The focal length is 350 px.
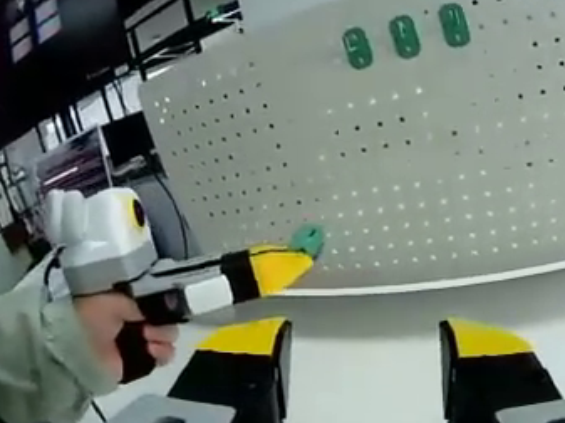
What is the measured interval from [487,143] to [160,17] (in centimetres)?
461.8

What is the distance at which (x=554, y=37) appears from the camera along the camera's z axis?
9.23 inches

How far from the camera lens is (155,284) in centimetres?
22.2

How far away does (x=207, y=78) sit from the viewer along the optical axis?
427mm

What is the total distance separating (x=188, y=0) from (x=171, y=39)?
557mm

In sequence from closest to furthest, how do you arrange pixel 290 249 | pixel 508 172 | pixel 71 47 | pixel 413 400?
pixel 290 249, pixel 413 400, pixel 508 172, pixel 71 47

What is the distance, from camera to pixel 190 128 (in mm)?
479

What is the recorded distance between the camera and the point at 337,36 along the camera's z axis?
0.331 meters

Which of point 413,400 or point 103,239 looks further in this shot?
point 413,400

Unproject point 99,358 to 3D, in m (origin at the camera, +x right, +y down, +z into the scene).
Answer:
(-0.125, 0.100, 0.200)

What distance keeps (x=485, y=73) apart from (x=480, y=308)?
27.0 cm

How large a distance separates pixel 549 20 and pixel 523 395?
0.341 m

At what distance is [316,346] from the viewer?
424 millimetres

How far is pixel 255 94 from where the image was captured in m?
0.407

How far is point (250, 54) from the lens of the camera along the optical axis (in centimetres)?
38.4

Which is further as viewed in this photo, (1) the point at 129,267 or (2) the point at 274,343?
(1) the point at 129,267

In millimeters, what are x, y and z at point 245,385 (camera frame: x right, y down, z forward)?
(-10, 40, 75)

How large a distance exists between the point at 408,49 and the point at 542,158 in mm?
186

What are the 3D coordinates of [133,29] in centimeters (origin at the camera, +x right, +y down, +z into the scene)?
(-217.5, -233.1, 410.5)

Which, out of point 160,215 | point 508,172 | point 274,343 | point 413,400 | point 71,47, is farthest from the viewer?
point 160,215

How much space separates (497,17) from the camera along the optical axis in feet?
0.828

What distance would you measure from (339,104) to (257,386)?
33.9 cm

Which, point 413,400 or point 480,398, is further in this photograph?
point 413,400
